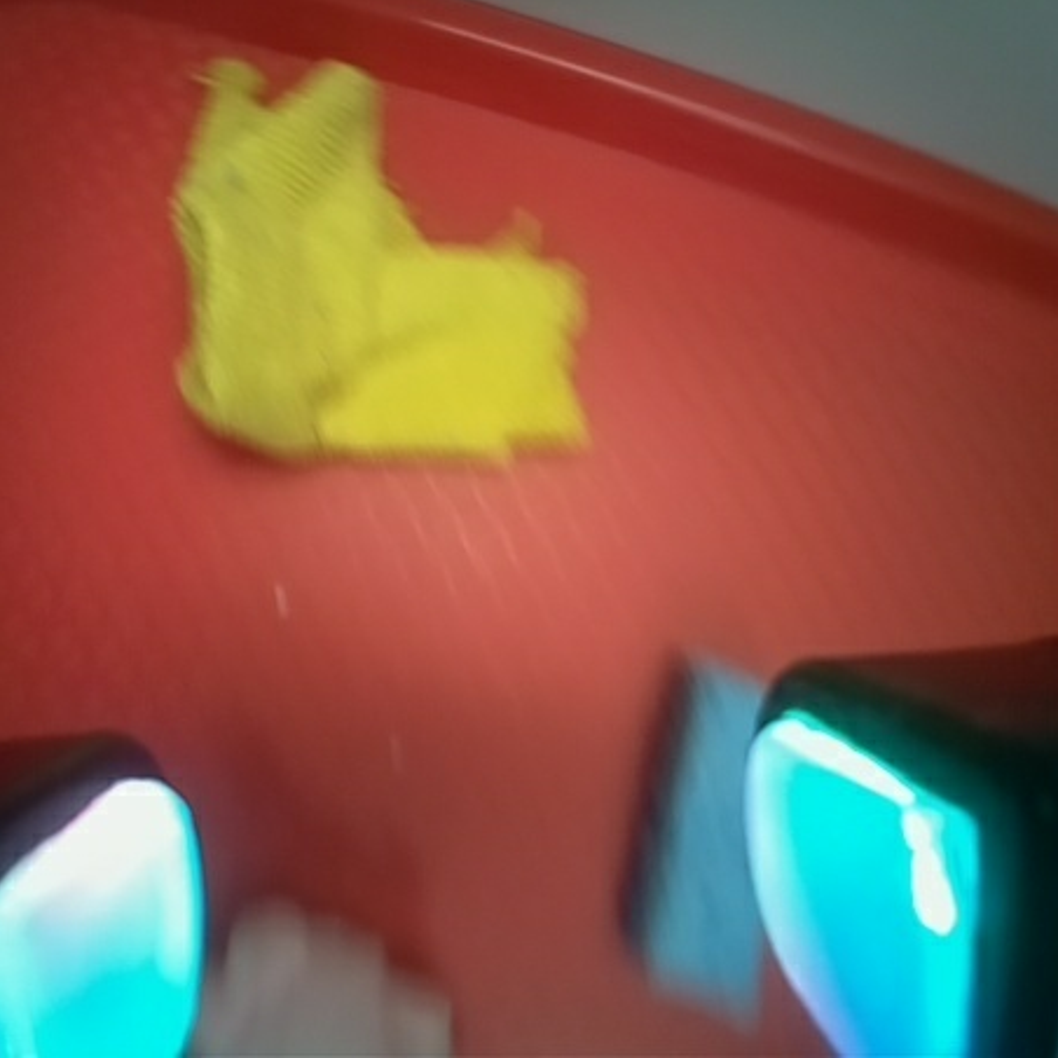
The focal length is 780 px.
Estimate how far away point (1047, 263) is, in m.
0.183
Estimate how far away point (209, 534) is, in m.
0.163
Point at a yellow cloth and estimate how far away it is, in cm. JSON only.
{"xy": [413, 326], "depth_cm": 17.0}
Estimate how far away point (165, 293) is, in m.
0.166
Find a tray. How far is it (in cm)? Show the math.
Position in the image: (361, 612)
Edges: (318, 904), (646, 59)
Span in pixels = √((646 − 318)² + (904 − 59)²) = 906 px
True span ≈ 19.6 cm
Distance = focal length × true span ÷ span in pixels = 780 × 19.6 ÷ 906 = 16.9 cm
